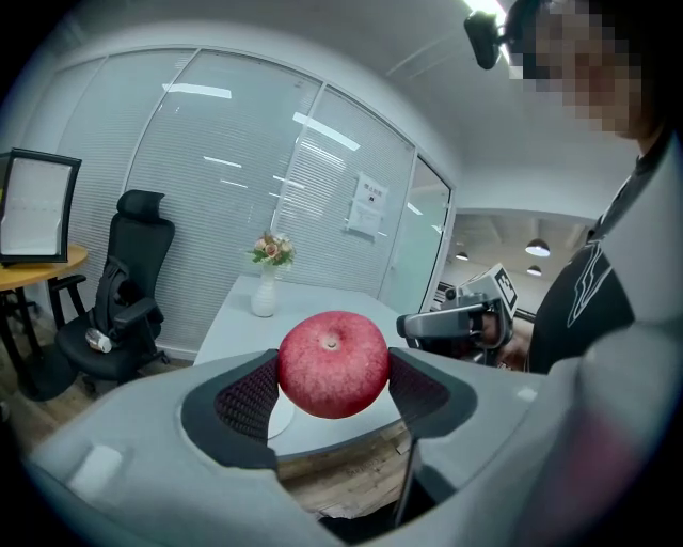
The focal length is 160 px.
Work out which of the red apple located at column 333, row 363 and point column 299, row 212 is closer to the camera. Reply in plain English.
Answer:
The red apple located at column 333, row 363 is nearer.
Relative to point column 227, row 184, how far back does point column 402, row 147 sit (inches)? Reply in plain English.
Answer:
Roughly 20.8 inches farther from the camera.
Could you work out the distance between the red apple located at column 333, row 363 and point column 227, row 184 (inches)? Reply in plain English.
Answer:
I'd say 47.4 inches.
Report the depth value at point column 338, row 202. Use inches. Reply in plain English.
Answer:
46.9 inches.
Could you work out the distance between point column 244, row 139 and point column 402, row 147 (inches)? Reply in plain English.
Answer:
That's roughly 57.0 inches.
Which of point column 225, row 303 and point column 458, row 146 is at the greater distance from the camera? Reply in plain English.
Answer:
My answer is point column 458, row 146.
